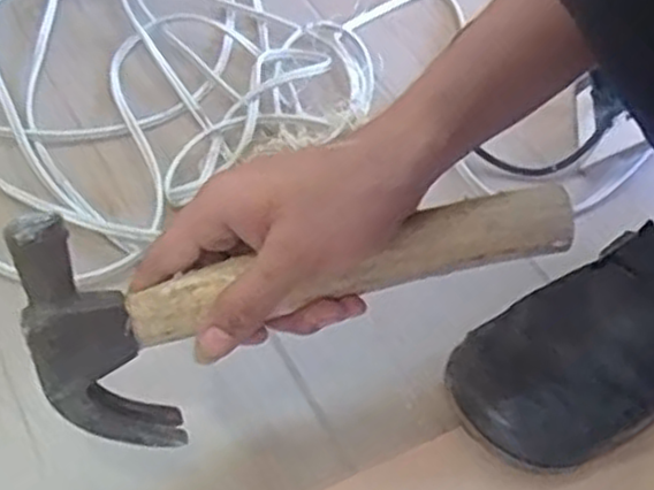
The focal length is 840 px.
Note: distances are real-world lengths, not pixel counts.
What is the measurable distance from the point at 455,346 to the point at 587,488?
117mm

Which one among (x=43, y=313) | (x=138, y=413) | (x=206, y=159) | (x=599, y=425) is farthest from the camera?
(x=206, y=159)

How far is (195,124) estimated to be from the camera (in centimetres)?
69.1

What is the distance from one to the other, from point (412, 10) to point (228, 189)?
0.47 meters

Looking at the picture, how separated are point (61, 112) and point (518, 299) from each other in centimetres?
39.1

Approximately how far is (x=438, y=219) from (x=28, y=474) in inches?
10.91

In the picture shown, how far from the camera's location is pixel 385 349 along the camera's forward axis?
21.81 inches

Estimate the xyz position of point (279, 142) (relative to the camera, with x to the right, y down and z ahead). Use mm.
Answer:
(-37, -79, 642)

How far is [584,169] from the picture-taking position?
68.7 centimetres

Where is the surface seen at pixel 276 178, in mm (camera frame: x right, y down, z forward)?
(-23, -31, 391)

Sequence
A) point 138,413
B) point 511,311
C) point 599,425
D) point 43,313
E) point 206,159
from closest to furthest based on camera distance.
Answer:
1. point 43,313
2. point 138,413
3. point 599,425
4. point 511,311
5. point 206,159

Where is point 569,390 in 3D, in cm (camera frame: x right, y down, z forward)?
(13.8, 8.3, 48.9)

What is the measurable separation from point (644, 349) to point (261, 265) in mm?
253

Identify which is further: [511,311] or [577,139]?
[577,139]

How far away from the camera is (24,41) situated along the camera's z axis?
771 mm

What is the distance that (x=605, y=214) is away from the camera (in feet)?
2.21

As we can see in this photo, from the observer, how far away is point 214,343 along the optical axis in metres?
0.40

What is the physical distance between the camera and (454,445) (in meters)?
0.51

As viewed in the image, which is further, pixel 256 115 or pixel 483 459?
pixel 256 115

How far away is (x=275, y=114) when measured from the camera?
66.2 centimetres

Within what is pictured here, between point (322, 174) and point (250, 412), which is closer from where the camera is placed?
point (322, 174)

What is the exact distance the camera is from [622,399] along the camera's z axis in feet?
1.60

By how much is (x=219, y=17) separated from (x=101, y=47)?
110mm
